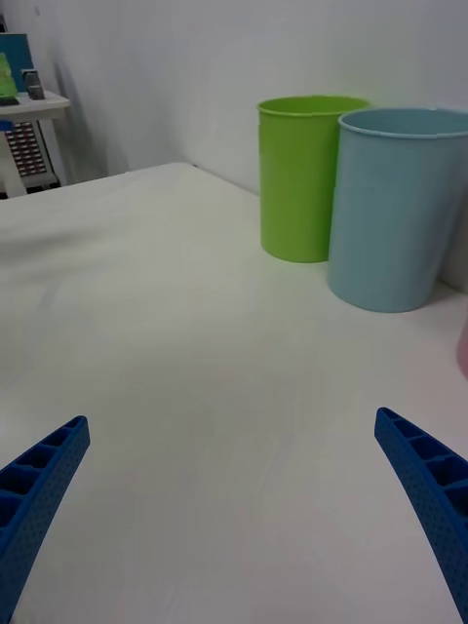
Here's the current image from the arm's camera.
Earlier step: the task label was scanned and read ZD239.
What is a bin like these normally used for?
Holding rubbish
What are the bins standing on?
Table
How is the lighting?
The lighting is soft and a little dim.
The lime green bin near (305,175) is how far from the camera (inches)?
20.9 inches
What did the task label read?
ZD239
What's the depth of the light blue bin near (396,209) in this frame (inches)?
16.7 inches
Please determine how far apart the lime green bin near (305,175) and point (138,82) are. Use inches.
35.2 inches
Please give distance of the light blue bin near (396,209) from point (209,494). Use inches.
13.8 inches
